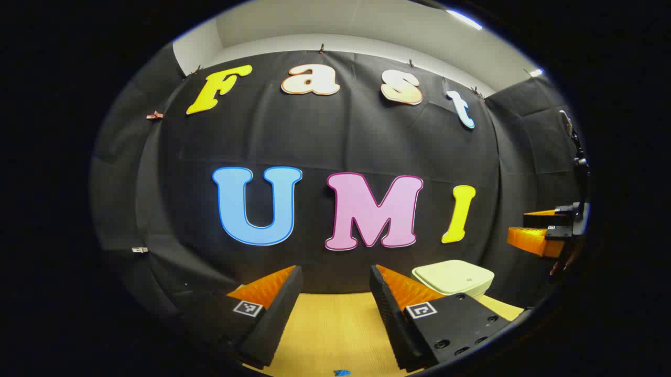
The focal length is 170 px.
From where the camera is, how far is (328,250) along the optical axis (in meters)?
0.53

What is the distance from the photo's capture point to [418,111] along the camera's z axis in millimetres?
494

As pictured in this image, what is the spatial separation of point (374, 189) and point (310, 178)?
0.641ft

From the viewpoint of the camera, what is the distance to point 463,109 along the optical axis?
466 millimetres

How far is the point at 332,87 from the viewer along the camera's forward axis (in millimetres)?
462

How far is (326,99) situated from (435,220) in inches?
23.80

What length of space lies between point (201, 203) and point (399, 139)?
2.372 feet

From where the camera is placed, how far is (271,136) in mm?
463

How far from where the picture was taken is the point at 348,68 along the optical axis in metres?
0.46

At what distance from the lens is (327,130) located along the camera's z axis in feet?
1.56

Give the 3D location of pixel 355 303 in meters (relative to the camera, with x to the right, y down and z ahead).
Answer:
(0.075, 0.502, 0.530)

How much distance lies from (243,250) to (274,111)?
541 mm

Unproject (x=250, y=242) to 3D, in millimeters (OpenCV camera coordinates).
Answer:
(-278, 184, 475)

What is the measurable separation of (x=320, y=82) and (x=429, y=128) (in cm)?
42.5

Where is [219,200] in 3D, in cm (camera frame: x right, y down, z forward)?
(-38.6, 2.9, 46.0)

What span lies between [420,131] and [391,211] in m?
0.34

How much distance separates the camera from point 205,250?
1.551 ft

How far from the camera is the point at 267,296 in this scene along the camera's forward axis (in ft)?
0.23
